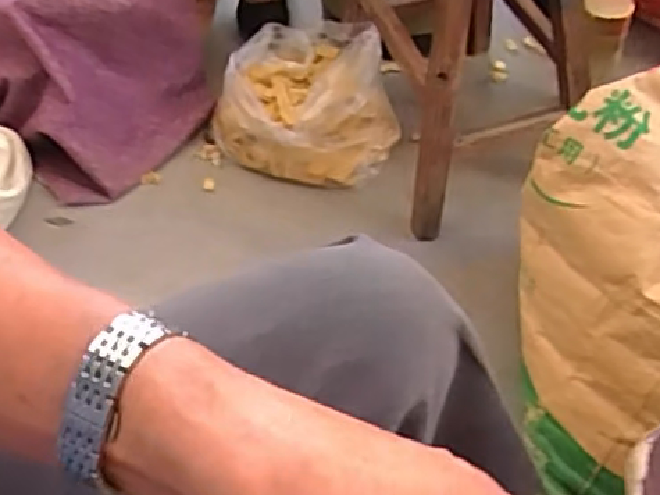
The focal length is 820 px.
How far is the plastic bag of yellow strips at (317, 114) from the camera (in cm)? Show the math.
Edge pixels: (211, 120), (398, 121)
Physical size ≈ 26.4 cm
Apparent size = √((398 − 211)² + (121 − 120)²) = 187 px
Distance = focal length × physical size ÷ apparent size = 820 × 26.4 ÷ 187 = 115.8 cm
